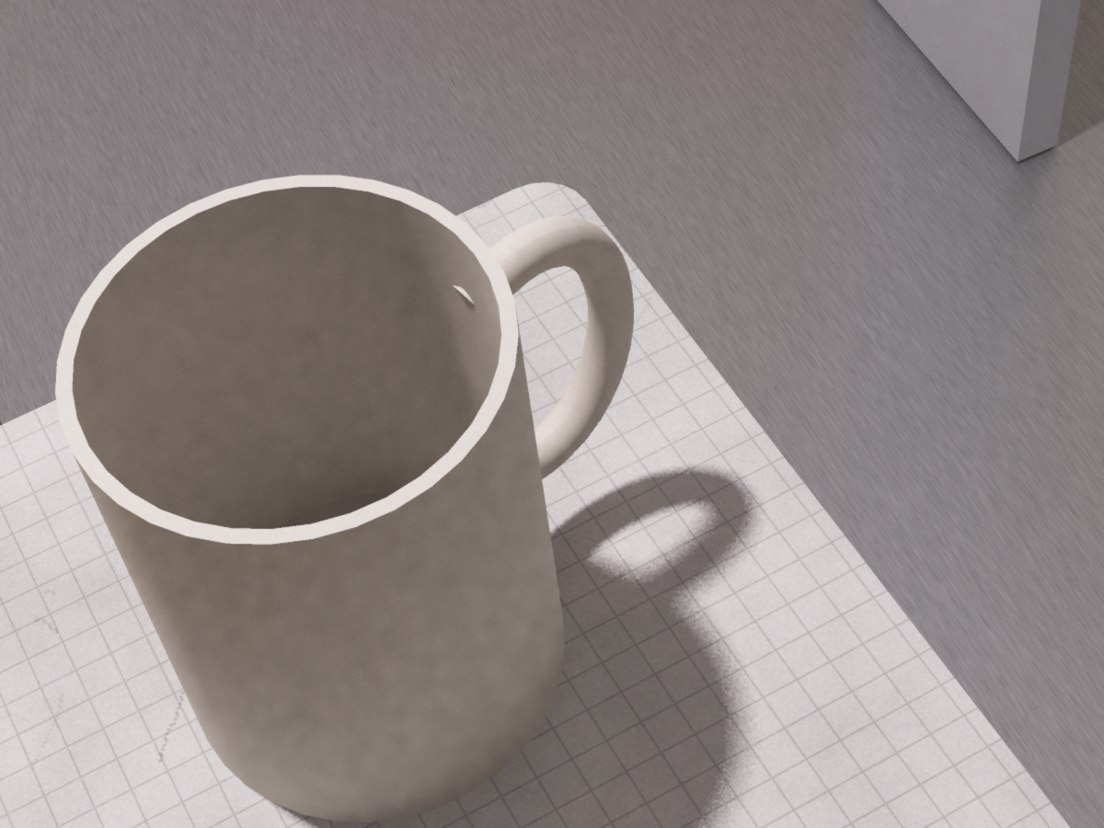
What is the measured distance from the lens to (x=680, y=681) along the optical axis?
0.444 m

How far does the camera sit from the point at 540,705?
0.436 meters

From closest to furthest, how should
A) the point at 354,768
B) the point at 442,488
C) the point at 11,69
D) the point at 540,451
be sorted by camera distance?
the point at 442,488, the point at 354,768, the point at 540,451, the point at 11,69

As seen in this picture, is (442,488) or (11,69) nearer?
(442,488)

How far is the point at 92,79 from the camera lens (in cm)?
191.8

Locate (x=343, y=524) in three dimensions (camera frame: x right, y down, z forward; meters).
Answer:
(-0.035, 0.019, 0.345)

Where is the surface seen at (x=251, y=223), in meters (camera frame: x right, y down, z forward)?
(-0.058, -0.037, 0.397)

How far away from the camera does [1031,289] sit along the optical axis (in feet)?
5.519

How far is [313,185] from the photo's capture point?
391mm

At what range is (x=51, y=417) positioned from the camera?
500mm

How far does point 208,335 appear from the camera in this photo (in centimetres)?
41.4

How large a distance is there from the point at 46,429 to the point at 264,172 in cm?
135.6

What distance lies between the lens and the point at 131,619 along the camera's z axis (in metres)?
0.465

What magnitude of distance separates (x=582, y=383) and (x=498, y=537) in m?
0.075

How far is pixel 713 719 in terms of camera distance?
0.438 m

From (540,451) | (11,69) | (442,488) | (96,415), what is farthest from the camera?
(11,69)

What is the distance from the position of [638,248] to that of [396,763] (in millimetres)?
1351

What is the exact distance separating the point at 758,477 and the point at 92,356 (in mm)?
163

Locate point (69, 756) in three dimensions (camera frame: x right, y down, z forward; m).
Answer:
(-0.104, 0.074, 0.445)

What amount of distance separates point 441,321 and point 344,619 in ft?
0.241

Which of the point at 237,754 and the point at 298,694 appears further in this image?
the point at 237,754

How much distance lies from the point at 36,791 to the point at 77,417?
11.4 centimetres
